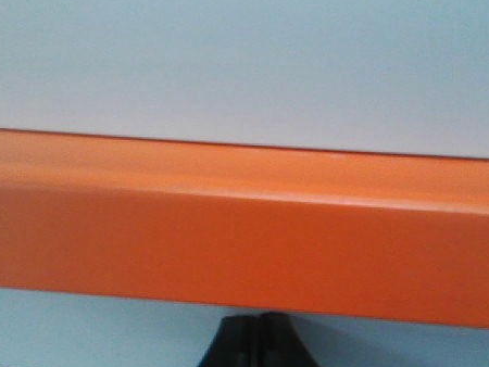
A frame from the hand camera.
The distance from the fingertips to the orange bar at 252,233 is 1.7 in.
